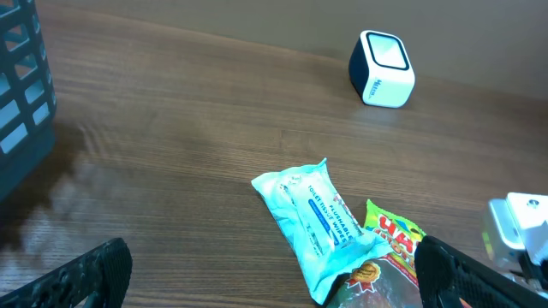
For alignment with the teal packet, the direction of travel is right.
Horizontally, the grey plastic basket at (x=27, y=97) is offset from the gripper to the left.
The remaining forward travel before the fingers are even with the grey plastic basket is 0.143 meters.
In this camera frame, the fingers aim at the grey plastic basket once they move up.
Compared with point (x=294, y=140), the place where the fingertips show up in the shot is lower.
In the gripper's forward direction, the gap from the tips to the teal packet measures 0.095 meters.
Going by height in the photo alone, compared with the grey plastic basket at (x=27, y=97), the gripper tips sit lower.
